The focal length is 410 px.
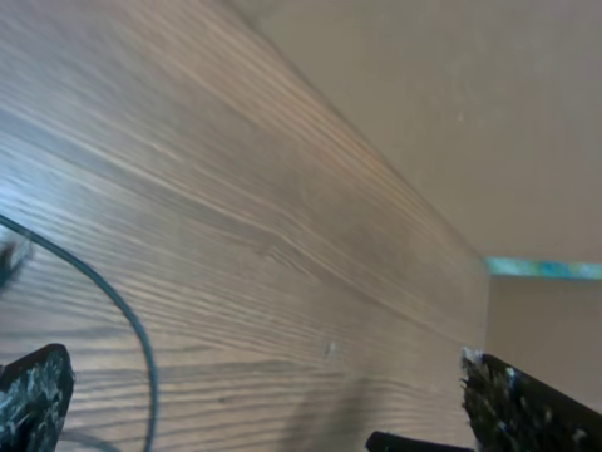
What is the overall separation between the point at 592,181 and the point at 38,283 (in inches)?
21.28

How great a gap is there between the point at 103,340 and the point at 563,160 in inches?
18.37

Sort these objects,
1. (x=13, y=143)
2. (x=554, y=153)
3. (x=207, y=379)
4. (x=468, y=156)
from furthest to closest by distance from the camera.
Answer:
(x=468, y=156)
(x=554, y=153)
(x=207, y=379)
(x=13, y=143)

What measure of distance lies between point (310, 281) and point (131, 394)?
189mm

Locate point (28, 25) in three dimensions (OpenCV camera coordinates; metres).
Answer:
(-0.144, -0.106, 0.204)

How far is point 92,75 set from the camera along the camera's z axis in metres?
0.230

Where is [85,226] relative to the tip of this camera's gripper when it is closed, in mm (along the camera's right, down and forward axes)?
(-116, -34, 131)

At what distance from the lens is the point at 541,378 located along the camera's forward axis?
2.471ft

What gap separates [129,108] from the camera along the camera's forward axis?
0.249 m

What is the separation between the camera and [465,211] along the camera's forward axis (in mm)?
619

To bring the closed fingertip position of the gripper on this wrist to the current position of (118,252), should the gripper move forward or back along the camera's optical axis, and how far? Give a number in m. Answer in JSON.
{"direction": "forward", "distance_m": 0.146}

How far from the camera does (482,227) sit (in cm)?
66.4

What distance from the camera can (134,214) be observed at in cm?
24.9

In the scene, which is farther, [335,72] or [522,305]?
[522,305]

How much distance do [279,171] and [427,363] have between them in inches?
15.60

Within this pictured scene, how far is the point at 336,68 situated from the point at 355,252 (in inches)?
7.51

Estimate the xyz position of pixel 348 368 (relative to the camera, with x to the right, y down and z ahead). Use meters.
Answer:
(0.049, 0.151, 0.434)

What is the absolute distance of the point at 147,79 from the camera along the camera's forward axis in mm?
258

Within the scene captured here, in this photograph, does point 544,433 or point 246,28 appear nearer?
point 544,433

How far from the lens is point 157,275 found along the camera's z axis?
26.1 centimetres

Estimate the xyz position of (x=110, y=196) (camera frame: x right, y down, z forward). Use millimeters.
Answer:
(-115, -18, 238)

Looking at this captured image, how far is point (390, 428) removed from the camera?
50.6cm

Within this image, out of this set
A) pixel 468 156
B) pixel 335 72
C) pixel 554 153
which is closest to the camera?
pixel 335 72

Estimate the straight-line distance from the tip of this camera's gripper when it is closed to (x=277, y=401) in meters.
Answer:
0.280

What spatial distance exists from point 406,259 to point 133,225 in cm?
38.8

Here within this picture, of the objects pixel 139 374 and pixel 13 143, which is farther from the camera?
pixel 139 374

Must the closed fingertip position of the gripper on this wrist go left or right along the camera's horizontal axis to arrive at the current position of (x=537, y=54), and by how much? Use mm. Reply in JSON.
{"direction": "right", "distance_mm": 187}
